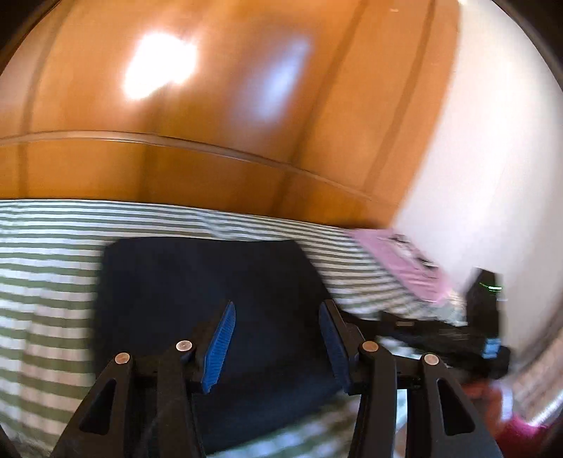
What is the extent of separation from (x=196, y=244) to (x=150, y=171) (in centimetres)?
23.9

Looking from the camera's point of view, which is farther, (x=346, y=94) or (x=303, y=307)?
(x=346, y=94)

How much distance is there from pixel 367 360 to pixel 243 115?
520 millimetres

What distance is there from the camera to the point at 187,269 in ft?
0.99

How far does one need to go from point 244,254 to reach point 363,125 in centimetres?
54.6

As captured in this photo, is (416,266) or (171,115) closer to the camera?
(171,115)

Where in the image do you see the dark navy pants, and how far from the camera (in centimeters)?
(197, 282), 28.9 centimeters

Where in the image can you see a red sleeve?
(518, 430)

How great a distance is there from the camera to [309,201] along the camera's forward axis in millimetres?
664

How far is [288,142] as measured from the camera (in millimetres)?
524

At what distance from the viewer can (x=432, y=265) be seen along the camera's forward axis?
61.8cm

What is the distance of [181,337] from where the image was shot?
0.694ft

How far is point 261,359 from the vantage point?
228mm

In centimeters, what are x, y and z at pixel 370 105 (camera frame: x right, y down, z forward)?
(29.1, -43.7, 53.7)

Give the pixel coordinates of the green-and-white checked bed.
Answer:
[42,268]

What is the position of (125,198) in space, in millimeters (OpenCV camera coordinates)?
(-368, -111, 417)

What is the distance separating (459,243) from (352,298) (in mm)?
731

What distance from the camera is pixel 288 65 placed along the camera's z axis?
39.1cm

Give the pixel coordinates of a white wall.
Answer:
(493, 159)

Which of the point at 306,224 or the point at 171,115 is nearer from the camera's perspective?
the point at 171,115

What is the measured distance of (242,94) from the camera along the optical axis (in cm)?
40.6
